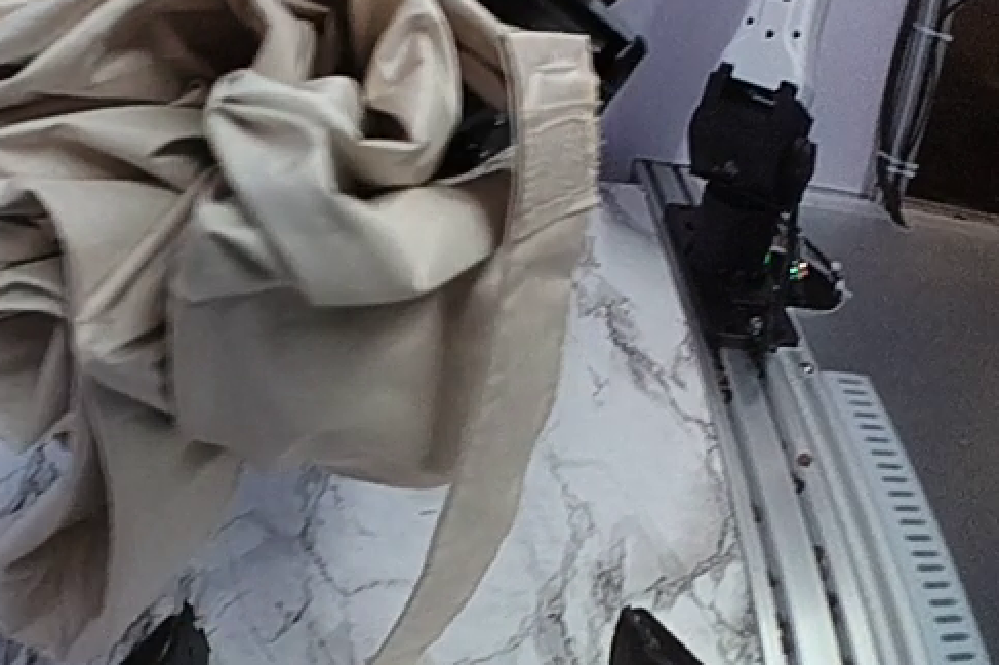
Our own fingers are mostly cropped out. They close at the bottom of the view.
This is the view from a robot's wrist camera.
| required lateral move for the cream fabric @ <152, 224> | left |
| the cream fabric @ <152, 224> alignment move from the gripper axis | 3.5 centimetres left, 5.8 centimetres up |
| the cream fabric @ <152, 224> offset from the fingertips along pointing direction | 2.3 centimetres |
